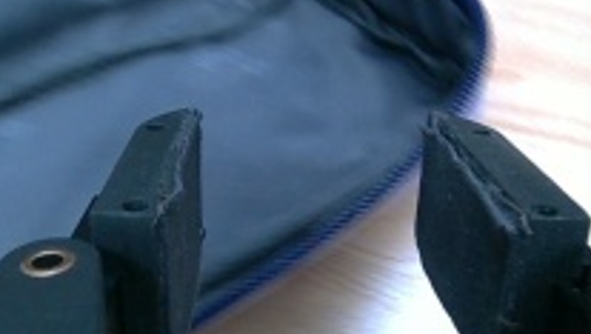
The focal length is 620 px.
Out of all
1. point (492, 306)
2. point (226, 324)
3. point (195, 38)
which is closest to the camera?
point (492, 306)

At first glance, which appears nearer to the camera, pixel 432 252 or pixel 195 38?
pixel 432 252

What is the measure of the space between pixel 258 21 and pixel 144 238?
155 millimetres

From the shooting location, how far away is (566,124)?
20.4 cm

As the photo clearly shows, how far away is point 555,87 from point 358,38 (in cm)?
6.8

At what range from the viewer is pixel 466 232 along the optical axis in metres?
0.084

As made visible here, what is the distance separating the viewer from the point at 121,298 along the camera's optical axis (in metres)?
0.072

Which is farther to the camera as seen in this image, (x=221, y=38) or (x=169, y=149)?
(x=221, y=38)

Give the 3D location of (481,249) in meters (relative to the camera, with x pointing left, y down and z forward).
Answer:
(-0.023, 0.010, 0.080)

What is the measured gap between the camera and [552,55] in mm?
219

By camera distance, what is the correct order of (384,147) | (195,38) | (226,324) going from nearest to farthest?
(226,324)
(384,147)
(195,38)

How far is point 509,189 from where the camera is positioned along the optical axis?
0.256ft

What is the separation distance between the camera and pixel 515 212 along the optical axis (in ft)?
0.245

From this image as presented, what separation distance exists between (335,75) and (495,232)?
13.1 cm

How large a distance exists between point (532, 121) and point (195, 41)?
114mm

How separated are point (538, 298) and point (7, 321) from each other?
59 mm

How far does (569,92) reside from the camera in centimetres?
21.1

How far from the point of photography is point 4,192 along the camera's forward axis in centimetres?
17.8

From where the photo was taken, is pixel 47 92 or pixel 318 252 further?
pixel 47 92

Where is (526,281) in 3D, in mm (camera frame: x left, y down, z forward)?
(-27, 13, 75)

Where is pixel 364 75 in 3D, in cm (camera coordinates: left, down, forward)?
(-2.2, -3.0, 20.2)

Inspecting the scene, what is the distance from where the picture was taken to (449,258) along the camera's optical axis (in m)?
0.090
